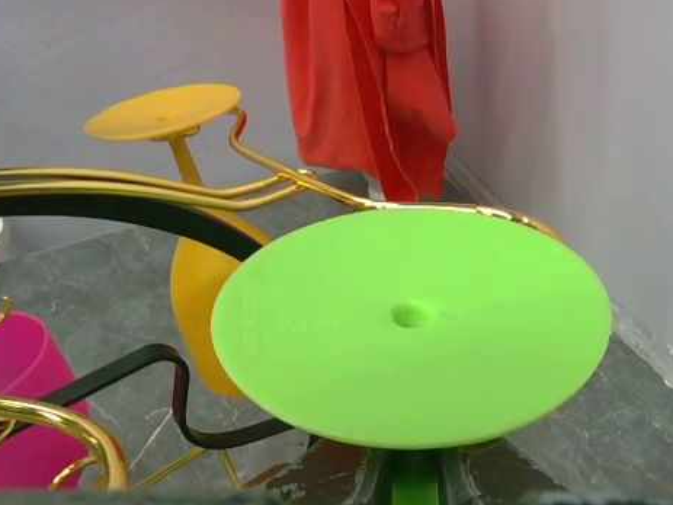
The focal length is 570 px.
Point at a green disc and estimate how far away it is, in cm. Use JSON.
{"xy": [412, 328], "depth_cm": 10.0}
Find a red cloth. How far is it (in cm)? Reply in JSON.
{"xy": [367, 64], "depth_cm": 45.8}
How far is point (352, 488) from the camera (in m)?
0.076
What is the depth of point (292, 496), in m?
0.072
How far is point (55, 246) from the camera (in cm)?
74.1
